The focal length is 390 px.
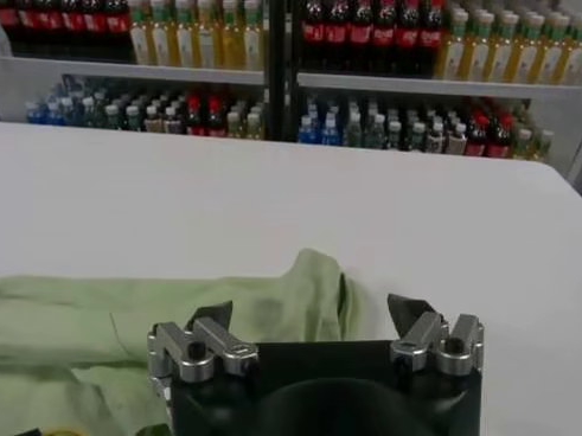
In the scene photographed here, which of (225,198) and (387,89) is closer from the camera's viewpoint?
(225,198)

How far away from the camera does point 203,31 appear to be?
1227 millimetres

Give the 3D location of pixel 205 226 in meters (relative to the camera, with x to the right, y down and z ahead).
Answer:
(-0.094, 0.010, 0.438)

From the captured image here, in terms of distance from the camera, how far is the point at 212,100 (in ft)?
4.496

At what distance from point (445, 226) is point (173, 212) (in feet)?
1.026

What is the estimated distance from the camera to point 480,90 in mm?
1196

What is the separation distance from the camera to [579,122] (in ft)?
3.915

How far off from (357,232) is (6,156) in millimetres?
495

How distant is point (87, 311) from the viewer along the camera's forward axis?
0.315 metres

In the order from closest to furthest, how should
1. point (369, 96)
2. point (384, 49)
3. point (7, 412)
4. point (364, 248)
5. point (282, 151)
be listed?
point (7, 412) < point (364, 248) < point (282, 151) < point (384, 49) < point (369, 96)

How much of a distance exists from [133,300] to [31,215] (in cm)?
20.4

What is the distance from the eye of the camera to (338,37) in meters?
1.199

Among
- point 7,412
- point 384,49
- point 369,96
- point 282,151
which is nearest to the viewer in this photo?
point 7,412

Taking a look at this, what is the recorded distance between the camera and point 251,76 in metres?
1.253

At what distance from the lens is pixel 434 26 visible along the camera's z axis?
1155 mm

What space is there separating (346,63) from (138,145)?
0.854 meters

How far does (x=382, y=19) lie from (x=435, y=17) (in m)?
0.156

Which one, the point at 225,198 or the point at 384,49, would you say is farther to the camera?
the point at 384,49

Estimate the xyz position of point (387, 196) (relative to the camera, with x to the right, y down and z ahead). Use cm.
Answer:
(12.2, -2.8, 49.5)

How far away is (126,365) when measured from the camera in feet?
0.939

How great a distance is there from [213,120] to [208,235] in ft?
3.317

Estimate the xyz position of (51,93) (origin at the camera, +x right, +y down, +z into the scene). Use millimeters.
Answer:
(-908, -474, 1515)

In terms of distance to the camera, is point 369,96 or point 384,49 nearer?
point 384,49
